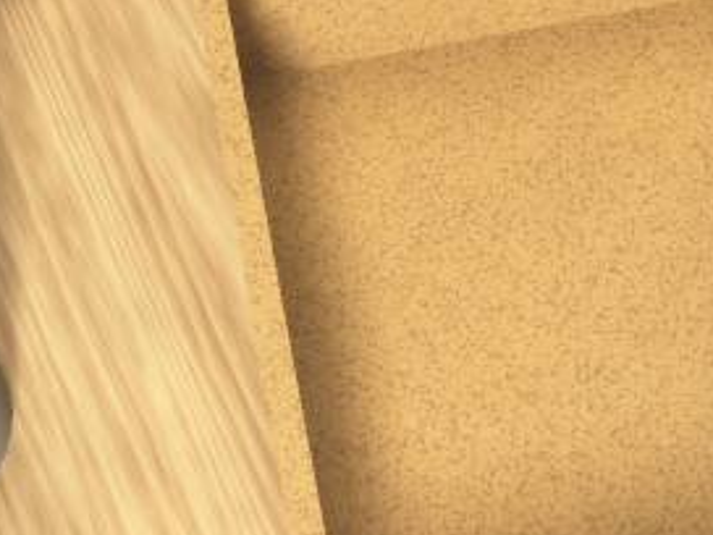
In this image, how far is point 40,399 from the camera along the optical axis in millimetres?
638

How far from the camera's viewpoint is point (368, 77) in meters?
0.685

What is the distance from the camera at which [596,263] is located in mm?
648

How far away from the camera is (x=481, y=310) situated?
2.106 ft

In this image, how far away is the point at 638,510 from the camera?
1.996 feet

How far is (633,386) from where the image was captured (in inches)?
24.69

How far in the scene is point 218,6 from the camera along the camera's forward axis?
0.613m
